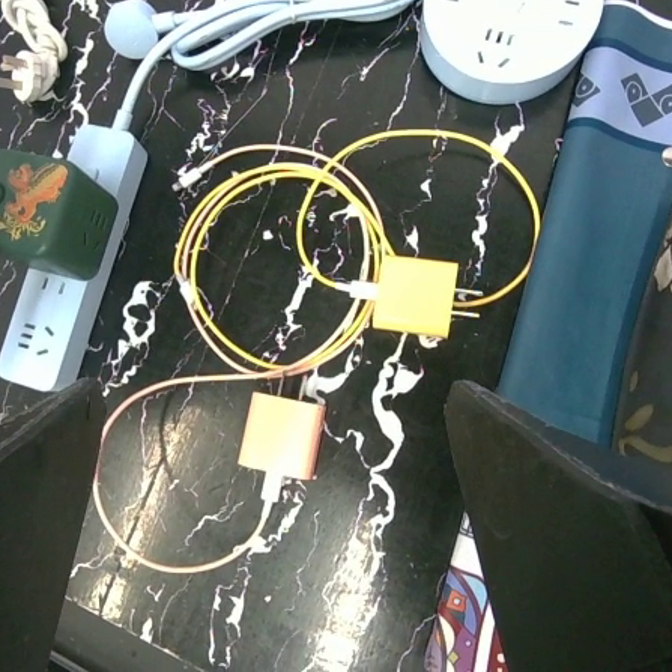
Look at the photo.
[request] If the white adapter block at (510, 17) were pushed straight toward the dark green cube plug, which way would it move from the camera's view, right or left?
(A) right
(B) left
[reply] (B)
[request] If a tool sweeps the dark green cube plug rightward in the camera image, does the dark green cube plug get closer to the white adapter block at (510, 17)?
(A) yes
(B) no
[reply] (A)
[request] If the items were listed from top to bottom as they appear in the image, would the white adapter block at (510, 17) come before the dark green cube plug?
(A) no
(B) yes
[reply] (B)
